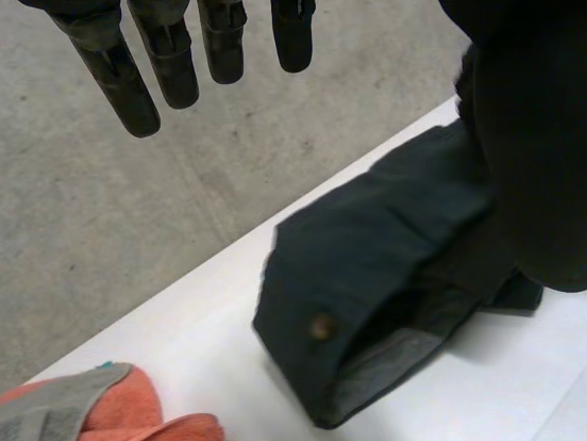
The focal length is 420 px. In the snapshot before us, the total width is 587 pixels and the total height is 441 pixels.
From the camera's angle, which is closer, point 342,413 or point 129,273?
point 342,413

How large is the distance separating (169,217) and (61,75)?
23.8 centimetres

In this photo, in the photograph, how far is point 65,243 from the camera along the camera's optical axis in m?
0.58

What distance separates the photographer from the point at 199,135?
659mm

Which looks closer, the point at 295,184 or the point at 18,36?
the point at 18,36

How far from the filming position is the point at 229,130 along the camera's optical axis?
0.68 m

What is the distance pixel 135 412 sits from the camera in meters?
0.34

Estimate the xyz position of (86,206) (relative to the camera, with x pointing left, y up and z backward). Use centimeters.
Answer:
(28.9, 2.0, -59.1)

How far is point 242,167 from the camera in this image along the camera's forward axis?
0.70 metres

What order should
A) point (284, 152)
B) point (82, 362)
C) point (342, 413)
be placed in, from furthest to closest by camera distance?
1. point (284, 152)
2. point (82, 362)
3. point (342, 413)

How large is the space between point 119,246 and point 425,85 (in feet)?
2.23

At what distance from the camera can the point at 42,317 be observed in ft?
1.89

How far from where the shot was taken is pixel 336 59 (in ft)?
2.52

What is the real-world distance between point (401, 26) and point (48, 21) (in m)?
0.62

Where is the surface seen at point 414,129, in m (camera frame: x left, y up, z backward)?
(-0.243, 0.183, -0.836)

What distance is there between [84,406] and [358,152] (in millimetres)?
635

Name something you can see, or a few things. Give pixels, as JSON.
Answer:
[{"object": "dark garment", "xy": [380, 279]}, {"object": "orange cloth", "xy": [146, 433]}]

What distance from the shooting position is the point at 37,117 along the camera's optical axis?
1.815ft
